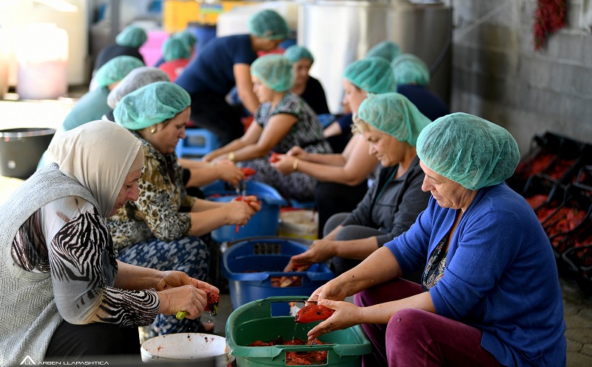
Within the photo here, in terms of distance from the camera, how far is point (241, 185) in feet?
15.5

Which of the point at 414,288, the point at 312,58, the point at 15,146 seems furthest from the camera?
the point at 312,58

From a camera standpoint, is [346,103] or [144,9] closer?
[346,103]

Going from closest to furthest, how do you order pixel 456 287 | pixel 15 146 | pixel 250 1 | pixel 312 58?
1. pixel 456 287
2. pixel 15 146
3. pixel 312 58
4. pixel 250 1

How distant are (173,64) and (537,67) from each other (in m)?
3.75

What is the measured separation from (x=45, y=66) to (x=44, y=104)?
70 cm

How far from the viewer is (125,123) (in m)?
3.36

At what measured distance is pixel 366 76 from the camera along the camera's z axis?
452cm

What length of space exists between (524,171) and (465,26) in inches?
123

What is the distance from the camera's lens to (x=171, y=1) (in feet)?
38.6

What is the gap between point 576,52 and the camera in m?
5.36

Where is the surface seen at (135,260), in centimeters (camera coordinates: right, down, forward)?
(-73, 35, 326)

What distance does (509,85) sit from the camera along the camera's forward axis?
677cm

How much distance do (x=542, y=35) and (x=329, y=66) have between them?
7.93 ft

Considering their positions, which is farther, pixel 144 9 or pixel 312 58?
pixel 144 9

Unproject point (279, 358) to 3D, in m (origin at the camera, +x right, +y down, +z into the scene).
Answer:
(-0.06, 0.58, 2.40)

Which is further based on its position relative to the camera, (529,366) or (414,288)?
(414,288)

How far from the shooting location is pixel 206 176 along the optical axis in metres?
4.30

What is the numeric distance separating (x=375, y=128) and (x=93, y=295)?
1664 mm

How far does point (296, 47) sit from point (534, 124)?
2.15 m

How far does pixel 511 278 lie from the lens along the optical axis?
228 centimetres

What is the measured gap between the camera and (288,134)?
5004 mm

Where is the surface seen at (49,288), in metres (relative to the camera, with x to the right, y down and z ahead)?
(-0.80, 0.34, 2.34)
